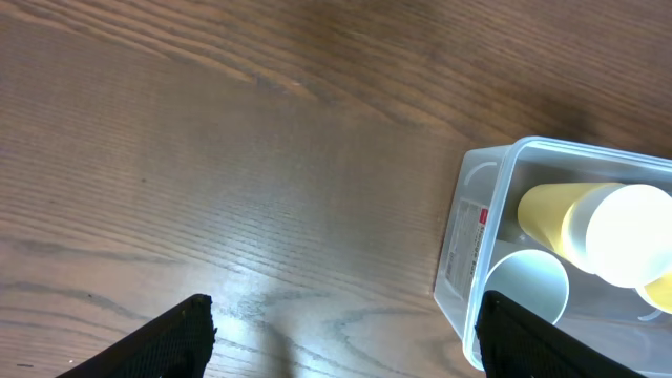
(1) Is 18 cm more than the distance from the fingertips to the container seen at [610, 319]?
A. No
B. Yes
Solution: A
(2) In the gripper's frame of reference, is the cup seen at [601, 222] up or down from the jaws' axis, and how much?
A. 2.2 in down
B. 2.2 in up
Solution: A
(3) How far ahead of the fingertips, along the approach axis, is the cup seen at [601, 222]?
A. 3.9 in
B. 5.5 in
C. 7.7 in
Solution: B
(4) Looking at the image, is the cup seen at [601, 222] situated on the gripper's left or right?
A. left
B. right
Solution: B
